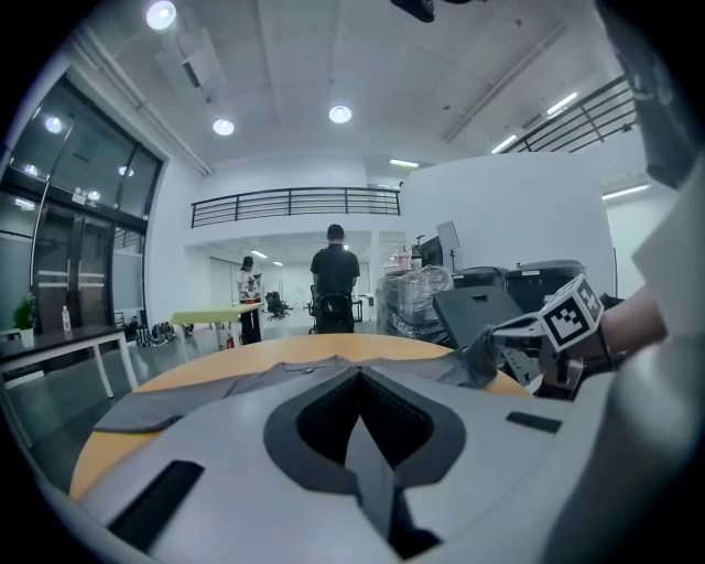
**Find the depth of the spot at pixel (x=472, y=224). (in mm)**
About 2133 millimetres

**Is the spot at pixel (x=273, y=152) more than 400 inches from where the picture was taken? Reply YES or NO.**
NO

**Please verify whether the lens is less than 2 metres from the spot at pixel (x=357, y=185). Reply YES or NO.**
NO

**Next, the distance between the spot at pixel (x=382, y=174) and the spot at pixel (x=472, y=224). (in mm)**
About 4691 millimetres

